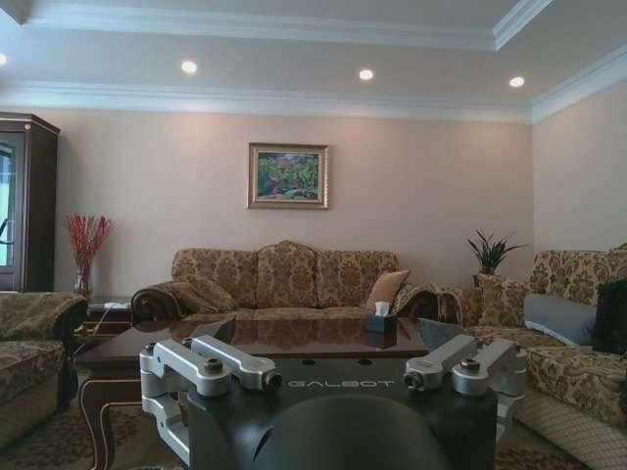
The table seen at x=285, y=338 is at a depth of 189.2 centimeters.
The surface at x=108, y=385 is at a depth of 153.9 centimeters.
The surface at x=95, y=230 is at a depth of 351.4 centimeters.
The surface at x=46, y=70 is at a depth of 334.3 centimeters.
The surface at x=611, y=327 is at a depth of 181.0 centimeters.
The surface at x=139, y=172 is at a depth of 365.1 centimeters.
